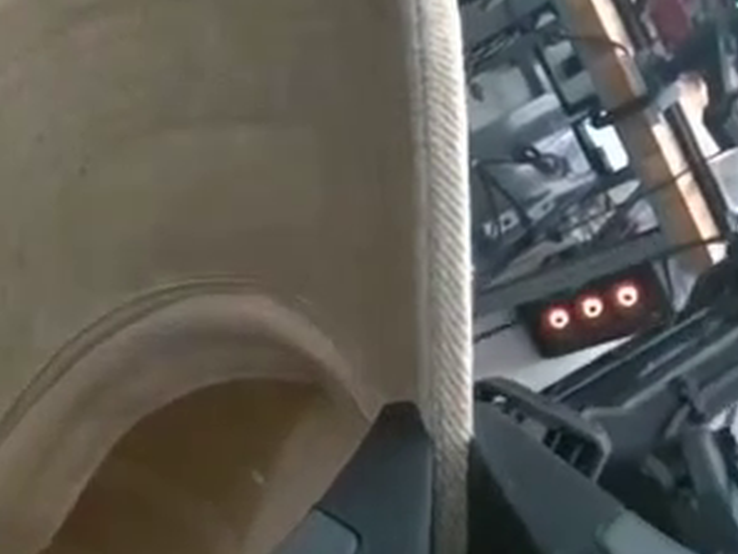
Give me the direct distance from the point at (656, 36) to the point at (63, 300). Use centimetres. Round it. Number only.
191
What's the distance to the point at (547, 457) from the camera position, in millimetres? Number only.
86
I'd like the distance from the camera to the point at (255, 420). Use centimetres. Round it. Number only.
16
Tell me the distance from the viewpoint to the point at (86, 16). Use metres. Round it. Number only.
0.15
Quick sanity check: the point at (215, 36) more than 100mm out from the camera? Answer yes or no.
Yes.
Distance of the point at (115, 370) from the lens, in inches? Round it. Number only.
7
